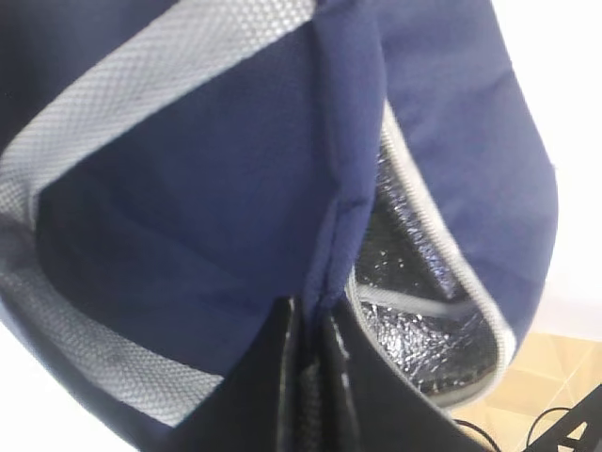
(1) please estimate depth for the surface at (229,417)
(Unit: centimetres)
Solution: Looks like 6.9 centimetres.
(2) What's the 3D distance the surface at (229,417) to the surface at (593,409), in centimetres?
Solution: Estimated: 66.8 centimetres.
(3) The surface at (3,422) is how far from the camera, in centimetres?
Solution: Estimated at 21.3 centimetres.
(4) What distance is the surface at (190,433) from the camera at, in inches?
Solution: 2.5 inches or so.
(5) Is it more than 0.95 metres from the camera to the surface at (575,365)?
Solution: yes
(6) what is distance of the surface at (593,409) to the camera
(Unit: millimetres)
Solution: About 579 millimetres from the camera.
